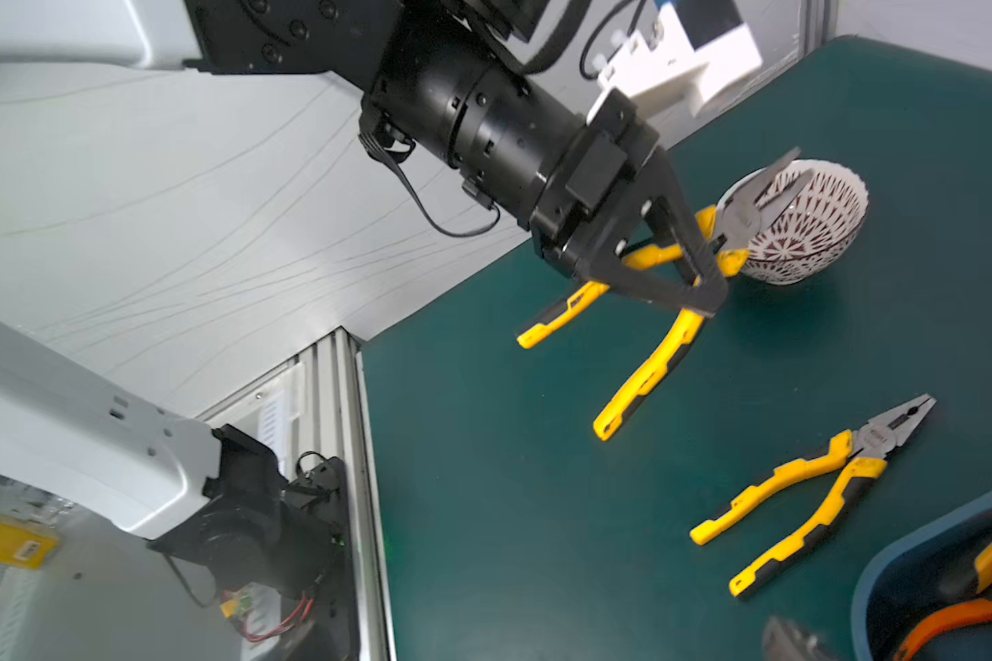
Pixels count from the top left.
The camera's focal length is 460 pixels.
1. How far is the white bowl at 809,224 displaced sideways from the gripper fingers? (Unit: centimeters) Digits only. Use signs: + is left.
-22.9
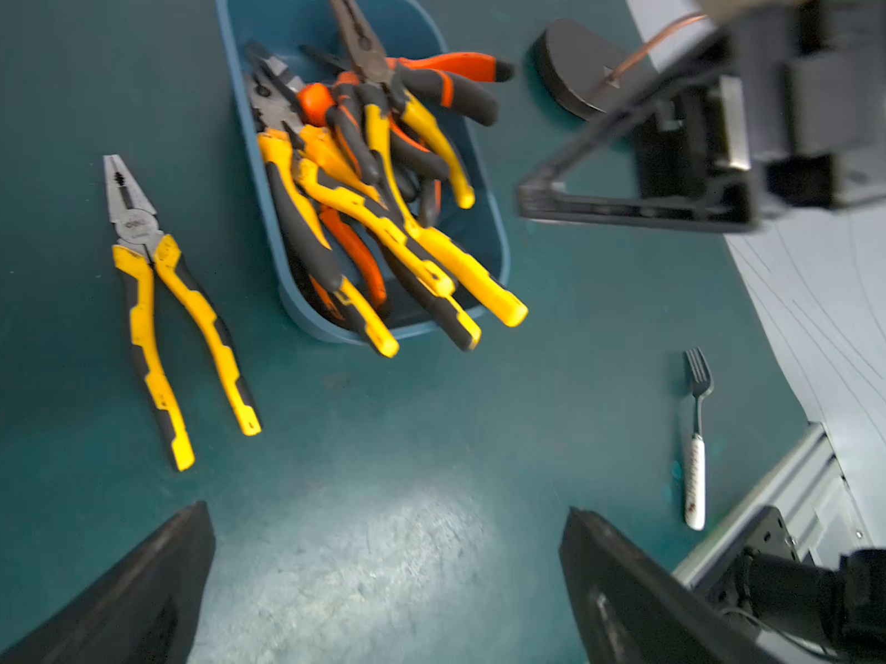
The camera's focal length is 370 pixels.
2. How far is the loose pliers at 136,227 displaced sideways from the gripper fingers? (Unit: centimeters) Digits only. Positive means left.
+14.7
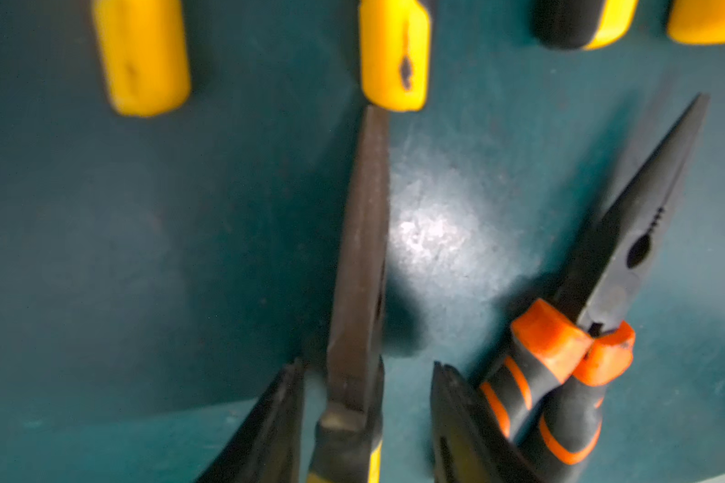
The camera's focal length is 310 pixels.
3. How far is the long-nosed yellow pliers at 357,251 displaced sideways from the gripper fingers? (Unit: centimeters) Digits only. Positive means left.
+0.3
